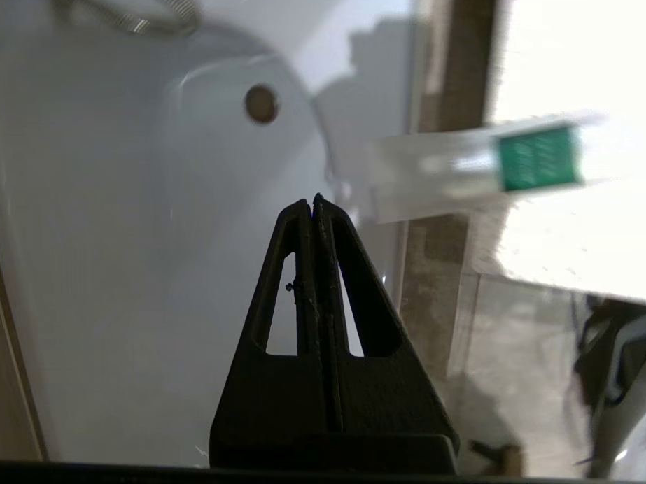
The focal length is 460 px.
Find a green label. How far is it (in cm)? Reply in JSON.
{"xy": [536, 152], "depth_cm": 18.4}
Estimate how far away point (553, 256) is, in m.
0.19
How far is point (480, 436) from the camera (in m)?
1.12
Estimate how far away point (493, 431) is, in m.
1.10
